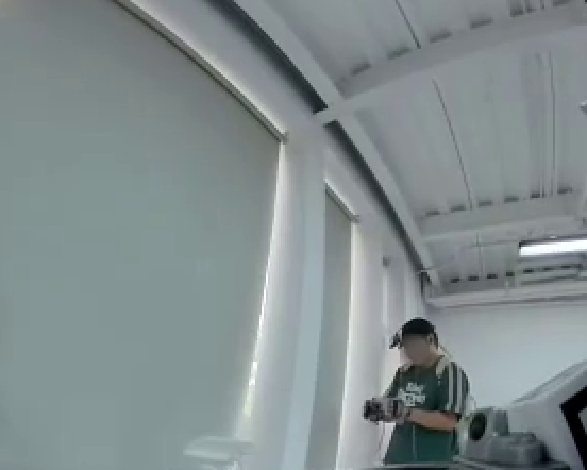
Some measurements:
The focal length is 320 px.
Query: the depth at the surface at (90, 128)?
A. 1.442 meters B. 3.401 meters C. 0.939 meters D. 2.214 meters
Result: C
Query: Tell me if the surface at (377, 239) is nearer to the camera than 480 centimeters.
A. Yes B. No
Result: A
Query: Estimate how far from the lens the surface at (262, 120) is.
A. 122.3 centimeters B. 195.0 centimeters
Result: B
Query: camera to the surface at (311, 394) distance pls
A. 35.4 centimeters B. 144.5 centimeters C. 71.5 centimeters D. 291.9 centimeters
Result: B
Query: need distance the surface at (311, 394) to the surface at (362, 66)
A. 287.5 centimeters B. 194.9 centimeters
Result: B
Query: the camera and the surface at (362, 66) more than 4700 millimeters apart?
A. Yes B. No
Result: B
